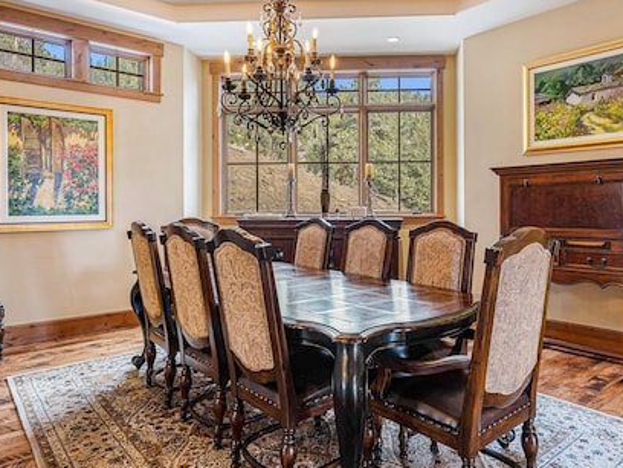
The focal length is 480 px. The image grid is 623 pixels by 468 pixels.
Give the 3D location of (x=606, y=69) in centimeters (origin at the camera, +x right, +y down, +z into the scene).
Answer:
(237, -132, 360)

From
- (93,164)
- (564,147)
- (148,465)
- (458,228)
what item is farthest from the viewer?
(93,164)

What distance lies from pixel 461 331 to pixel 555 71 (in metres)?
2.94

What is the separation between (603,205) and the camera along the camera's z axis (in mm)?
3293

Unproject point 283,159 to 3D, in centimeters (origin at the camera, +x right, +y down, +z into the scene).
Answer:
(-31, -87, 553)

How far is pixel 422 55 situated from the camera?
5183 mm

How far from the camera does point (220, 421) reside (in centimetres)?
239

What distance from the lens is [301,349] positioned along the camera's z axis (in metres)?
2.42

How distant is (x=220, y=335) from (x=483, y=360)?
1.26 metres

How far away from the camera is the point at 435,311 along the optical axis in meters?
2.01

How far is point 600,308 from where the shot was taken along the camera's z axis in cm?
375

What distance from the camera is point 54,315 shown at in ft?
14.8

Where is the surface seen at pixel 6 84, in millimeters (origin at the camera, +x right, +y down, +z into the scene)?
(-2561, -1268, 4183)

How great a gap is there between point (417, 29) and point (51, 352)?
14.2 ft

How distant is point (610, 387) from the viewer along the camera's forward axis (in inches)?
119

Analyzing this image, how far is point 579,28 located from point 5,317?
5413mm

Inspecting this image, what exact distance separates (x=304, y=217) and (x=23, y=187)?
2.54 metres

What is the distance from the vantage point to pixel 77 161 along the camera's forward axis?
14.9ft

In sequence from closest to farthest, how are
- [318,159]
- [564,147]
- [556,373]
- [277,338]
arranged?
1. [277,338]
2. [556,373]
3. [564,147]
4. [318,159]

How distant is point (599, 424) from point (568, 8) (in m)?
3.29

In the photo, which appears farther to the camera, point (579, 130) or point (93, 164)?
point (93, 164)

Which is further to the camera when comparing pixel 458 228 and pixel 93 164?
pixel 93 164

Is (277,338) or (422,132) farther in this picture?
(422,132)
